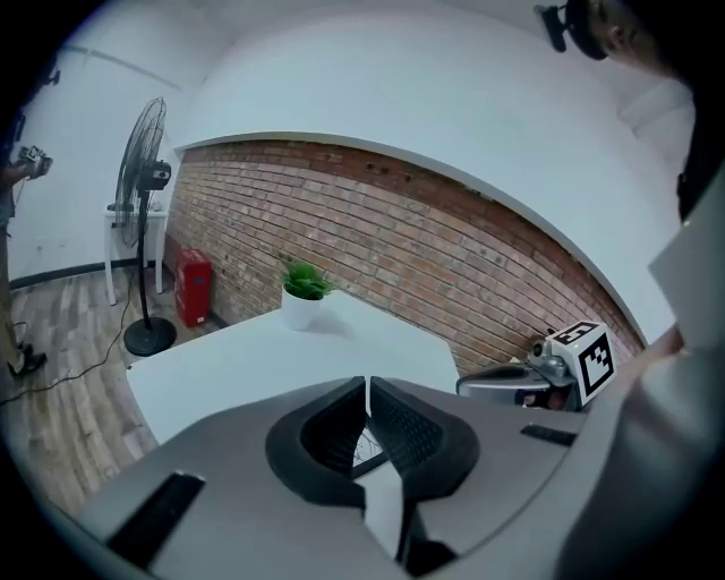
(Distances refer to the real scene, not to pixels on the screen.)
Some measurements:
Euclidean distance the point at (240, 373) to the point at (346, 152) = 98.2 cm
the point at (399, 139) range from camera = 54.3 cm
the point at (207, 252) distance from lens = 106.7 cm
